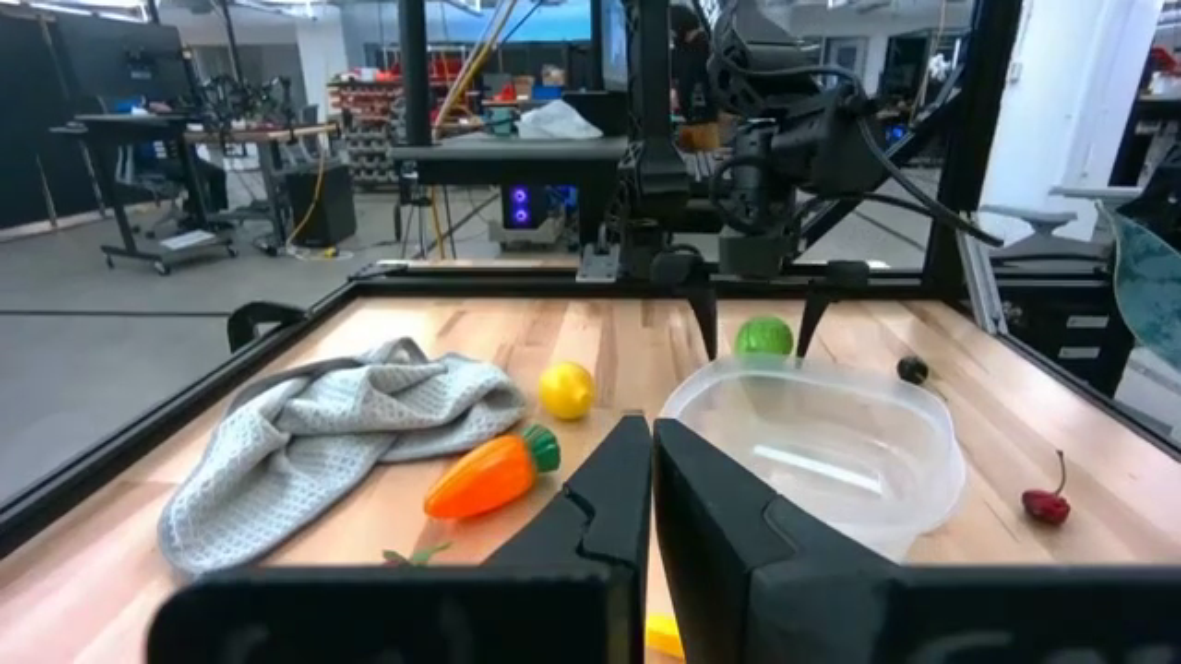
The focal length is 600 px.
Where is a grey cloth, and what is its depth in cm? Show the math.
Location: (325, 438)
Endpoints: (159, 519), (471, 358)
Size in pixels = √((471 − 159)² + (519 − 358)²) = 351 px
True size ≈ 23.2 cm
Depth = focal length × true size / size in pixels = 600 × 23.2 / 351 = 39.7 cm
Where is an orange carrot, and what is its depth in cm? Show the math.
Location: (488, 474)
Endpoints: (425, 508), (556, 443)
Size in pixels = √((556 − 425)² + (508 − 443)²) = 146 px
True size ≈ 8.9 cm
Depth = focal length × true size / size in pixels = 600 × 8.9 / 146 = 36.6 cm
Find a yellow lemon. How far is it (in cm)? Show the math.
Location: (565, 390)
Endpoints: (567, 362), (567, 421)
Size in pixels = 421 − 362 = 59 px
True size ≈ 4.5 cm
Depth = focal length × true size / size in pixels = 600 × 4.5 / 59 = 45.8 cm
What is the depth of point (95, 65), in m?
3.072
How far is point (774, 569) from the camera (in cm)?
5.6
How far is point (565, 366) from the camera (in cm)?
46.7
